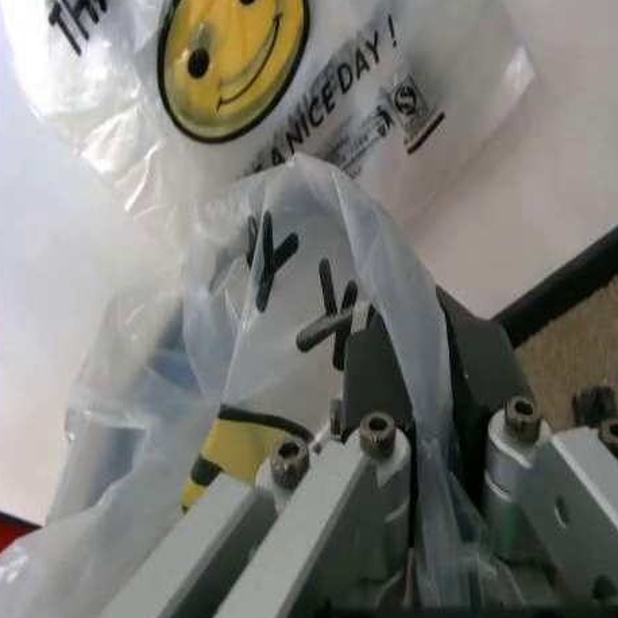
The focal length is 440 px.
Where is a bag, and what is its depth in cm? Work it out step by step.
Position in the image: (184, 88)
Edge pixels: (42, 117), (503, 117)
Apparent size = 503 − 42 = 461 px
Actual size ≈ 37.5 cm
Distance from the camera = focal length × actual size ÷ apparent size = 440 × 37.5 ÷ 461 = 35.8 cm
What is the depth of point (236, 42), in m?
0.33
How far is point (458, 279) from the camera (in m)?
0.49
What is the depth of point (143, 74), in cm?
32.6
